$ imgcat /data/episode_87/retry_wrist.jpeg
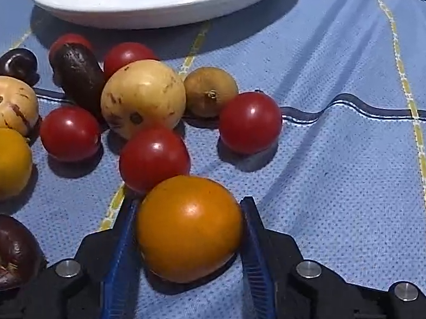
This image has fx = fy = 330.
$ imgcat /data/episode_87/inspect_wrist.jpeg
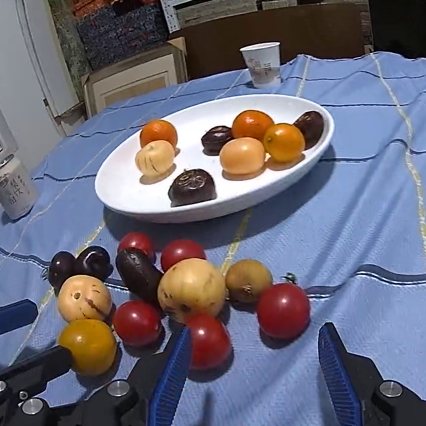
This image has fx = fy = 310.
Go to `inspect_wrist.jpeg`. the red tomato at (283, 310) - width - 29 millimeters
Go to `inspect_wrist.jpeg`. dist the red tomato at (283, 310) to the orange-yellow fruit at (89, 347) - 115 millimeters
